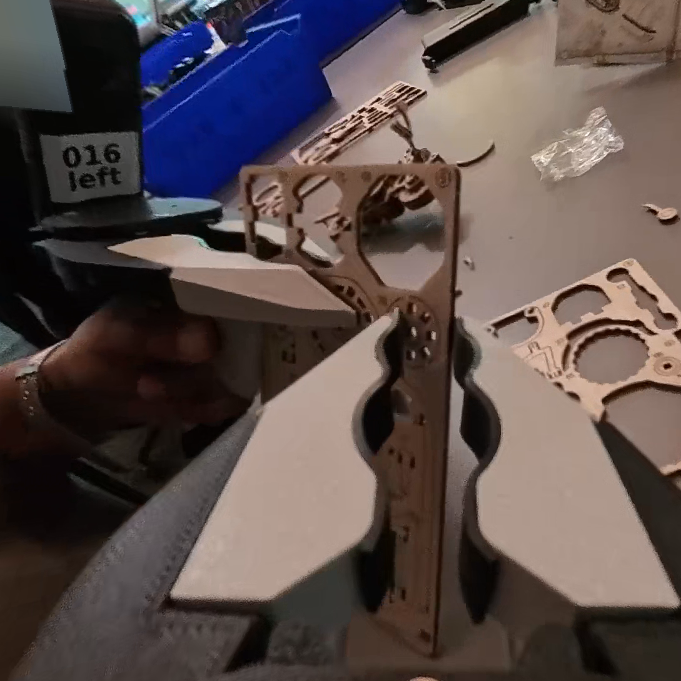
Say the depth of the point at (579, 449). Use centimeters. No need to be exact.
roughly 8 cm
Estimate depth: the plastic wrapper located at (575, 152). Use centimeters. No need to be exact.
roughly 33 cm
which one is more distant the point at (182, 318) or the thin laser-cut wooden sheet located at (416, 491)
the point at (182, 318)
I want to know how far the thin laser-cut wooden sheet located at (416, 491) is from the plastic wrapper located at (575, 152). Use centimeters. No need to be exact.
roughly 28 cm
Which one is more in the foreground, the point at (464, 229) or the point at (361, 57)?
the point at (464, 229)
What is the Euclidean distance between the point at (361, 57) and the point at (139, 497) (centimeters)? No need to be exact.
roughly 75 cm
